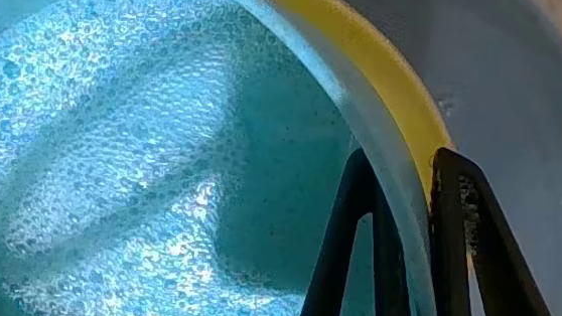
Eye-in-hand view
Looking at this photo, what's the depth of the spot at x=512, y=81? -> Around 17.1 cm
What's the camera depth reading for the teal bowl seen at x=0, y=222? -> Around 20.7 cm
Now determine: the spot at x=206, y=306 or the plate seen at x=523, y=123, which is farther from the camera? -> The spot at x=206, y=306
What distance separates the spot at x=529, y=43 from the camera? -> Around 16.6 cm
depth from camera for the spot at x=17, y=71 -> Around 19.3 cm
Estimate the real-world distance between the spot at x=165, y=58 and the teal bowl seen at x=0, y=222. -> Around 7.5 cm
